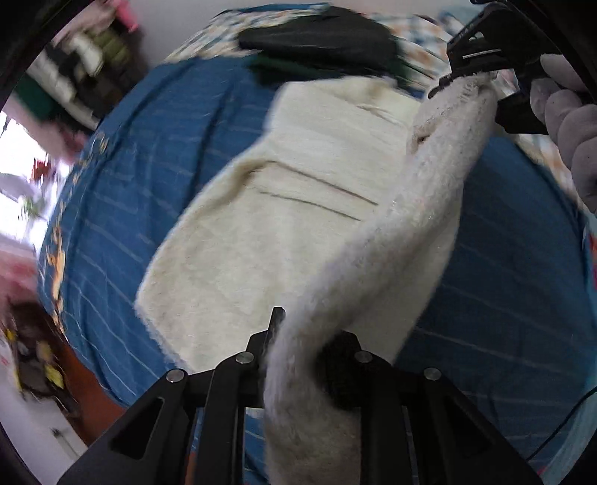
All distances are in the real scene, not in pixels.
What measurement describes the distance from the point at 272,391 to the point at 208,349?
0.217m

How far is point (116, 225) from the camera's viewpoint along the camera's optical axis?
34.3cm

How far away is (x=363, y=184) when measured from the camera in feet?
0.904

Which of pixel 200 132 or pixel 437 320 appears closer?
pixel 437 320

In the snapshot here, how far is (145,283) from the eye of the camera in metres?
0.258

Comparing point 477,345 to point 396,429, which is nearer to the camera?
point 396,429

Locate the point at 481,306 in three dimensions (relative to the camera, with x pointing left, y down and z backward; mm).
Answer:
(-248, 72, -234)

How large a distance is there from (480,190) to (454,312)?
8.24 inches

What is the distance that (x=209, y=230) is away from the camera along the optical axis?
28.8cm

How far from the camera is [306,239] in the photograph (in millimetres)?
280

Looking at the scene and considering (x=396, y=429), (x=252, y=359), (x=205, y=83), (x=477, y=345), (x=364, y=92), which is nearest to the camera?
(x=396, y=429)

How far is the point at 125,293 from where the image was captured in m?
0.300

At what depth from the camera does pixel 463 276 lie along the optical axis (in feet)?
0.818

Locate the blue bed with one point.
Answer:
(515,299)

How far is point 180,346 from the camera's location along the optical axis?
0.805 ft

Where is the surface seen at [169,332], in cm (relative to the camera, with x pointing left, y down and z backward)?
(16.6, 10.1, -24.9)

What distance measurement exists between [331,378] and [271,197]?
0.873 ft

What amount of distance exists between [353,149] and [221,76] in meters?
0.445
